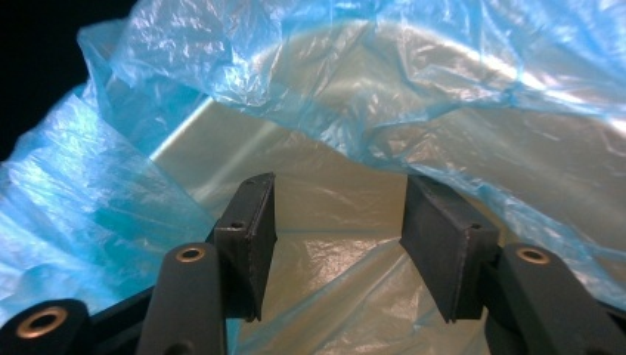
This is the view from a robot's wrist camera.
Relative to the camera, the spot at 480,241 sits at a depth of 0.07 m.
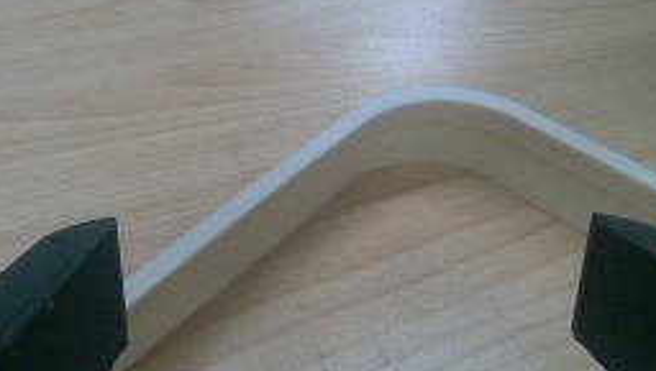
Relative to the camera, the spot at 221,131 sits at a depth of 0.20 m.
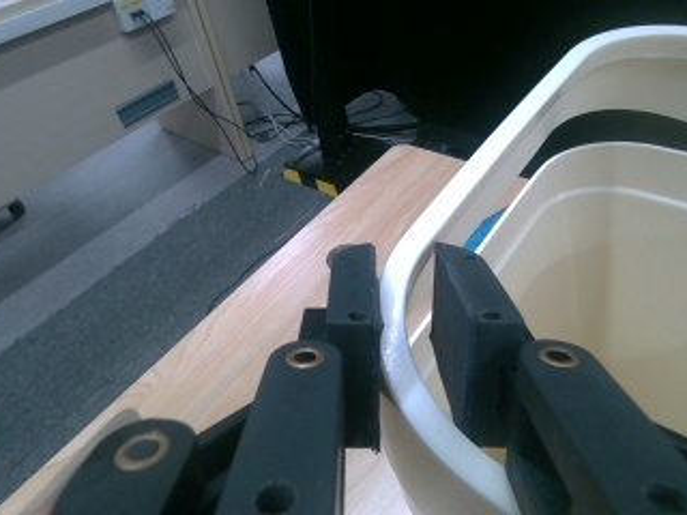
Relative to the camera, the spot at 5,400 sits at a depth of 1.20 m.
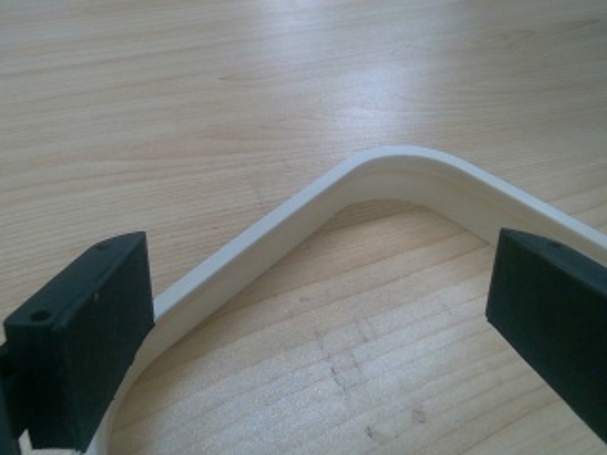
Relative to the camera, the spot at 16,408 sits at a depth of 0.06 m.
